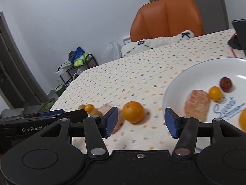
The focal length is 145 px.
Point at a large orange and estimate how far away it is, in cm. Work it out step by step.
Position in the image: (133, 111)
Edge pixels: (123, 106), (144, 118)
Size in the image = √((144 − 123)² + (118 − 106)²) = 24 px
Real size ≈ 4.4 cm
Distance from the camera = focal length × real size / size in the image = 145 × 4.4 / 24 = 26.6 cm
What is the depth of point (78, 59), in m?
1.855
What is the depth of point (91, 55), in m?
1.935
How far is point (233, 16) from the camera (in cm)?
124.1
